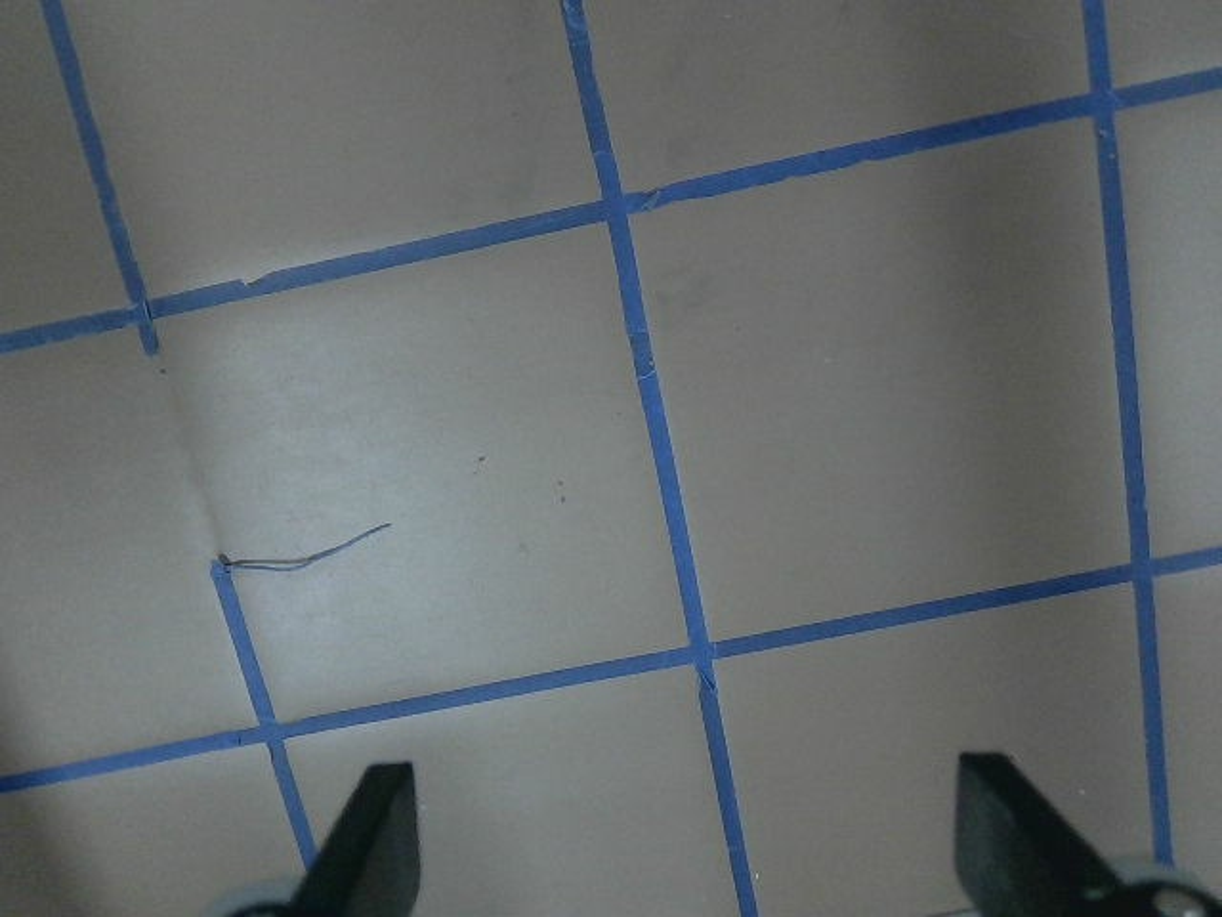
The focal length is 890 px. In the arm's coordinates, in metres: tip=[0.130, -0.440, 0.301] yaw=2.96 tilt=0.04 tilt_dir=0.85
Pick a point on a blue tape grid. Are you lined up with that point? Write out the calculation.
Blue tape grid: pixel (1104, 100)
Where the gripper would land: (652, 481)
Gap right in the picture: about 0.220 m
Gap up in the picture: about 0.183 m
Picture right, in the arm's axes = (cos(yaw), sin(yaw)) = (cos(2.96), sin(2.96)) = (-0.984, 0.181)
Picture up, in the arm's axes = (-sin(yaw), cos(yaw)) = (-0.181, -0.984)
Move = gap right * picture right + gap up * picture up = 0.220 * (-0.984, 0.181) + 0.183 * (-0.181, -0.984) = (-0.250, -0.140) m
Goal = tip + move = (0.130, -0.440) + (-0.250, -0.140) = (-0.120, -0.580) m
Length of the move = sqrt((-0.250)^2 + (-0.140)^2) = 0.287 m
Lined up (within 0.02 m)? 0.287 >= 0.02, so no
